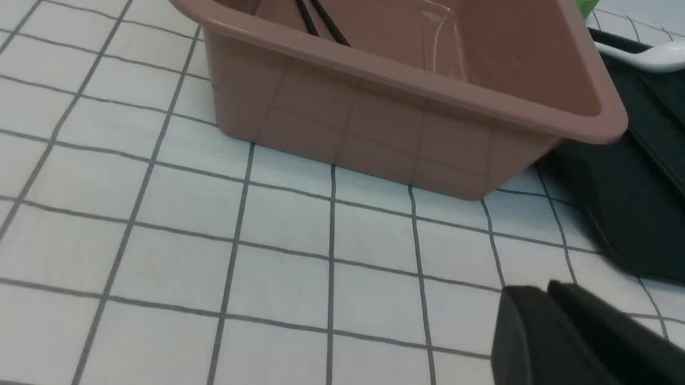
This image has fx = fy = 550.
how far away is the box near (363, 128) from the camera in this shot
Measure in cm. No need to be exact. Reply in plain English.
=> Relative to the camera, the box near (363, 128) sits at a depth of 28 cm.
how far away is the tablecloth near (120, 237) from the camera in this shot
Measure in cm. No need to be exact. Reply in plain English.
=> Relative to the camera, the tablecloth near (120, 237) sits at a depth of 24 cm.
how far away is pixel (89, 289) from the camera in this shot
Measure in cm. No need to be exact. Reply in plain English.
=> Relative to the camera, pixel (89, 289) sits at a depth of 22 cm.
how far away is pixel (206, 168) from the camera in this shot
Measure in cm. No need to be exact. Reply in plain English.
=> Relative to the camera, pixel (206, 168) sits at a depth of 28 cm.
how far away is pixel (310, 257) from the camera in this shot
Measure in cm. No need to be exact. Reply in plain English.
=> Relative to the camera, pixel (310, 257) sits at a depth of 26 cm.
